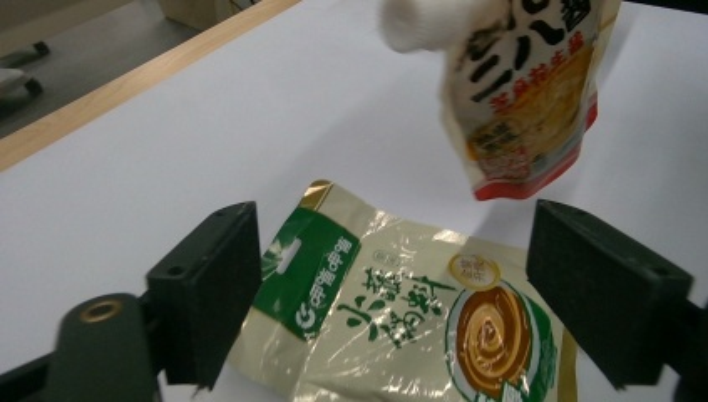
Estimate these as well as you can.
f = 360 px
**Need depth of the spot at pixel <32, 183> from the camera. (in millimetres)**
289 millimetres

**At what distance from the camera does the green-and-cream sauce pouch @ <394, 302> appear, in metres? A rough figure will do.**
0.20 metres

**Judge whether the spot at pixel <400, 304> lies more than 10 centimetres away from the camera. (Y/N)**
Y

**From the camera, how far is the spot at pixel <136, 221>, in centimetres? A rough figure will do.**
26 centimetres

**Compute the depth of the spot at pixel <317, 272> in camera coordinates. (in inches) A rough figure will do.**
8 inches

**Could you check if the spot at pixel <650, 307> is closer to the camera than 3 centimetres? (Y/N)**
N

